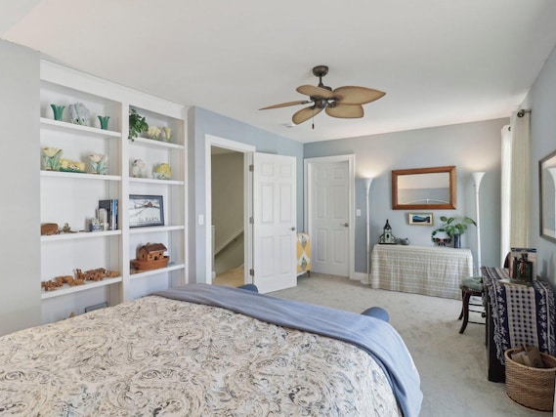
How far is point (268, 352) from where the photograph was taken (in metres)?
1.34

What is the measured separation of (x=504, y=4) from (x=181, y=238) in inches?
132

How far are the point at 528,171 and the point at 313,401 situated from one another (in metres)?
3.24

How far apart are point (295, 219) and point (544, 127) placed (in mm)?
3154

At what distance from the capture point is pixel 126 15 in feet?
6.02

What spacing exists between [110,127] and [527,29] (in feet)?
11.1

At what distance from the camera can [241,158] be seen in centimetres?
617

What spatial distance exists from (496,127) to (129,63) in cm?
444

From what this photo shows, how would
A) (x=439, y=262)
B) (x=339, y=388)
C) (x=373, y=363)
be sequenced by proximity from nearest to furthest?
(x=339, y=388), (x=373, y=363), (x=439, y=262)

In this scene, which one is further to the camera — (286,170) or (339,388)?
(286,170)

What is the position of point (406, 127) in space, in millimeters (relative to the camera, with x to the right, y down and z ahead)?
(1881, -1187, 4667)

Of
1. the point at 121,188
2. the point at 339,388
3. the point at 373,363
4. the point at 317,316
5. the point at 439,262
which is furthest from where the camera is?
the point at 439,262

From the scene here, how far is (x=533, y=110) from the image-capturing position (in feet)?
9.82

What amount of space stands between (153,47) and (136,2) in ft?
1.71

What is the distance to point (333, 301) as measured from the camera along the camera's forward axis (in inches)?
162

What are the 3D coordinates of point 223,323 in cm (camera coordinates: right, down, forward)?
(-29, 61, 165)

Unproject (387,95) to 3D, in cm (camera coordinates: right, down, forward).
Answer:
(112, -116, 326)

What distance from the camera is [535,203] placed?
112 inches

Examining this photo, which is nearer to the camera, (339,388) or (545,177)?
(339,388)

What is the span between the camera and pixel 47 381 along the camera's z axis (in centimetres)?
111

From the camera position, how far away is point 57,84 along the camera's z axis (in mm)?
2514

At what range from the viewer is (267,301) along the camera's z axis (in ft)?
6.44
